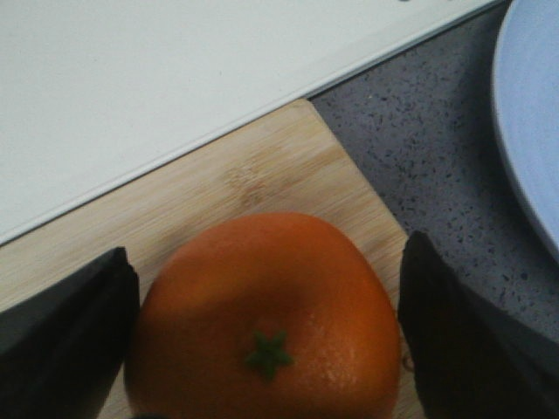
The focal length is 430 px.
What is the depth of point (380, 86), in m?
0.21
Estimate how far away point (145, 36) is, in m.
0.22
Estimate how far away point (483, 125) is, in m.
0.20
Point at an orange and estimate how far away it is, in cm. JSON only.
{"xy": [266, 320], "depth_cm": 9.5}
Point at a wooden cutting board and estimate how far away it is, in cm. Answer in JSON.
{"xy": [282, 163], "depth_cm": 17.9}
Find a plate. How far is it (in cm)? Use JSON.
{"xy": [527, 52], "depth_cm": 20.2}
